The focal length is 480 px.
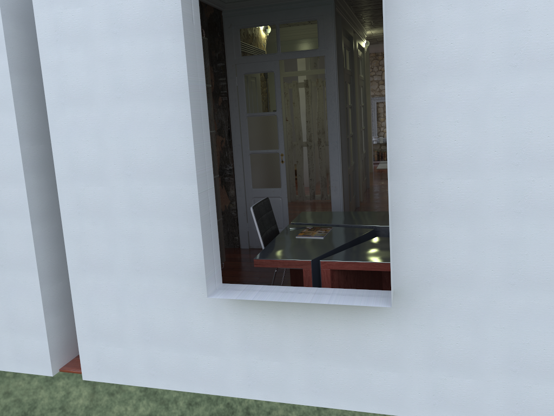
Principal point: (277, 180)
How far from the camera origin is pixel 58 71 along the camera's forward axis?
280 cm

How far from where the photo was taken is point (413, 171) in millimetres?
2335

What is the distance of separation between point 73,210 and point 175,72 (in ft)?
3.55

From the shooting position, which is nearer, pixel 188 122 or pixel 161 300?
pixel 188 122

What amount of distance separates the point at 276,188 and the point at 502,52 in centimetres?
366

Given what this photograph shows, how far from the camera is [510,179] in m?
2.22

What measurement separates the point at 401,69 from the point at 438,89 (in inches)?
7.6

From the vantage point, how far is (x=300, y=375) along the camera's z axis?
2678mm

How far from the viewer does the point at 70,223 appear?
2.95 m

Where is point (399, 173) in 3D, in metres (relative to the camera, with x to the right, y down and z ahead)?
(0.60, -0.04, 2.35)

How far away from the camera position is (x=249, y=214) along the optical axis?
18.8 ft

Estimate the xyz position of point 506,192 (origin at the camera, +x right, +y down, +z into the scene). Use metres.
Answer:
(1.07, 0.05, 2.23)

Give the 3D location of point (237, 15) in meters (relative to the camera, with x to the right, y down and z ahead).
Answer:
(-0.45, -1.86, 5.39)

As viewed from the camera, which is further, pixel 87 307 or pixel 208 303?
pixel 87 307

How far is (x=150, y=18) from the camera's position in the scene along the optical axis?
2.59m

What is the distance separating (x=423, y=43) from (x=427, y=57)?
7 cm

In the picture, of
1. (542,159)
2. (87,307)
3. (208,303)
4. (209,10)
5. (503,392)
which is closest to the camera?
(542,159)

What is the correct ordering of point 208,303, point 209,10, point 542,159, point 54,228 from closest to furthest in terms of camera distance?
point 542,159 → point 208,303 → point 54,228 → point 209,10

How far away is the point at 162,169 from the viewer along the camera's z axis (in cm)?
271

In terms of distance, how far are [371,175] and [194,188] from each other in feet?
29.1

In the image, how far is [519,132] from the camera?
218 cm

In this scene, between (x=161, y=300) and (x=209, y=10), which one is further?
(x=209, y=10)

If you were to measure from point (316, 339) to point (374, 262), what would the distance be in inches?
25.7
